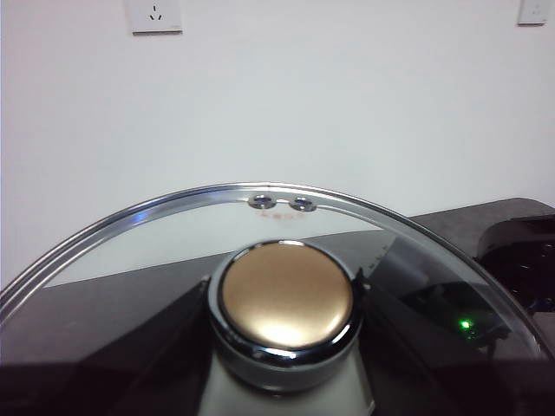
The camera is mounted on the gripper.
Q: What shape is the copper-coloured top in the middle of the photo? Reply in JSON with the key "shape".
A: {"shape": "round"}
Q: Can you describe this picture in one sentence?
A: A clear, see-through lid with a metallic knob is seen up close in front of a dark surface and a plain white wall with outlets or switches on it.
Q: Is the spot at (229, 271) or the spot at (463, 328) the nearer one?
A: the spot at (229, 271)
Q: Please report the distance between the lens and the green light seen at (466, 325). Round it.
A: 0.16 m
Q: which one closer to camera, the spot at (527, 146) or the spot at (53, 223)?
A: the spot at (53, 223)
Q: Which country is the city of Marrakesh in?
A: Morocco
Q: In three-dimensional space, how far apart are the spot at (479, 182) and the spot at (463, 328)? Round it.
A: 1.03 m
